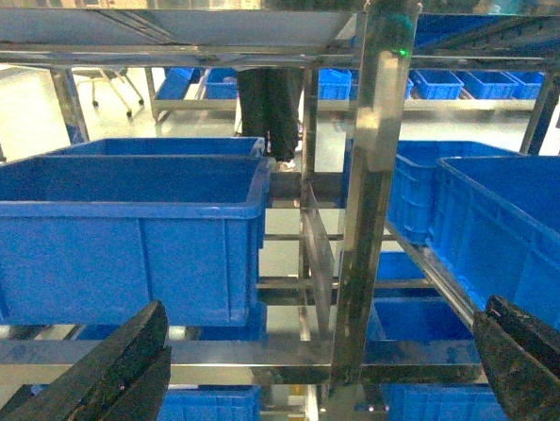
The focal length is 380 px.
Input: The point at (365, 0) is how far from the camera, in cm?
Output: 26.6 centimetres
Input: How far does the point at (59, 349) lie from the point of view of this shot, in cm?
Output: 48.4 centimetres
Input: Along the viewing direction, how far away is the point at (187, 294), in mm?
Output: 484 millimetres
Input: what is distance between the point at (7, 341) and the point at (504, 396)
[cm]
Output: 58.8 centimetres
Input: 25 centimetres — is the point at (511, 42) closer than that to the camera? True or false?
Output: false
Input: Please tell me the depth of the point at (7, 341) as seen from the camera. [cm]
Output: 49.7 centimetres
